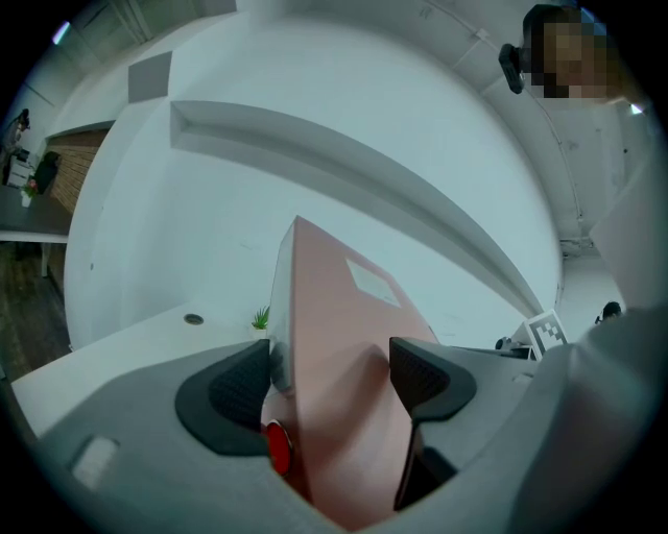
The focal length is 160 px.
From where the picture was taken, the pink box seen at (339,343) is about 3.2 inches away.
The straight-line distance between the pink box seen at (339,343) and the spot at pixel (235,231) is 23.7 inches.
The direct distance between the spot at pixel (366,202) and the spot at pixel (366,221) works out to 3.3 inches.
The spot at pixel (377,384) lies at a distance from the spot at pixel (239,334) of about 22.0 inches.
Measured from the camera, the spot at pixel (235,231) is 20.6 inches away.
